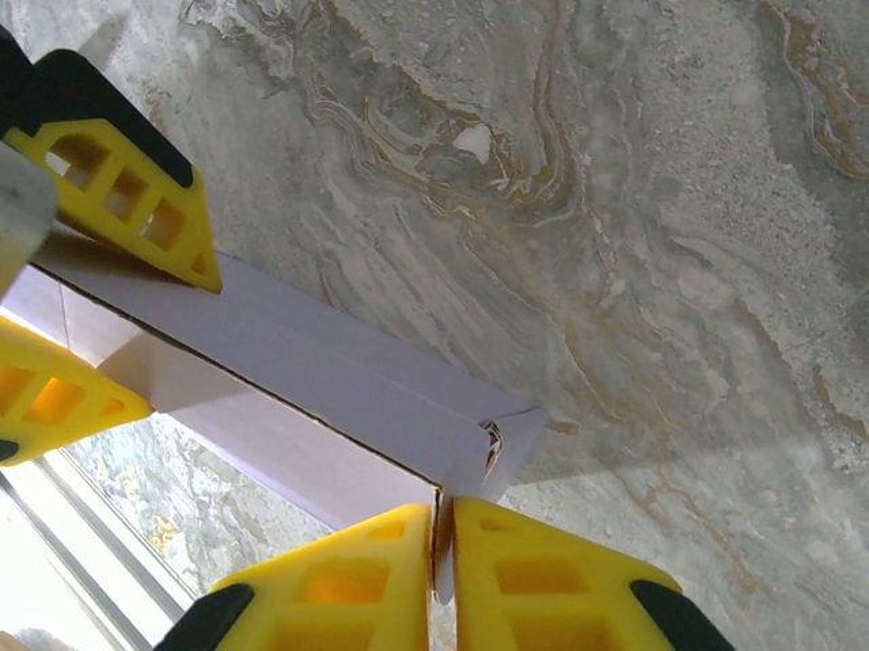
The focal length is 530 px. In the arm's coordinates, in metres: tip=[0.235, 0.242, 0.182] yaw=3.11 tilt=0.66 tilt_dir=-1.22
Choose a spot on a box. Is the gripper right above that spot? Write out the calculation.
Box: at (357, 426)
Going straight down, the gripper lands at: (537, 453)
Error right in the picture: about -0.022 m
Error up in the picture: about 0.017 m
Picture right, in the arm's axes = (cos(yaw), sin(yaw)) = (cos(3.11), sin(3.11)) = (-1.000, 0.032)
Picture up, in the arm's axes = (-sin(yaw), cos(yaw)) = (-0.032, -1.000)
Move = error right * picture right + error up * picture up = -0.022 * (-1.000, 0.032) + 0.017 * (-0.032, -1.000) = (0.021, -0.018) m
Goal = tip + move = (0.235, 0.242) + (0.021, -0.018) = (0.256, 0.224) m
Distance to move = sqrt(0.021^2 + (-0.018)^2) = 0.028 m
Lined up (within 0.02 m)? 0.028 >= 0.02, so no
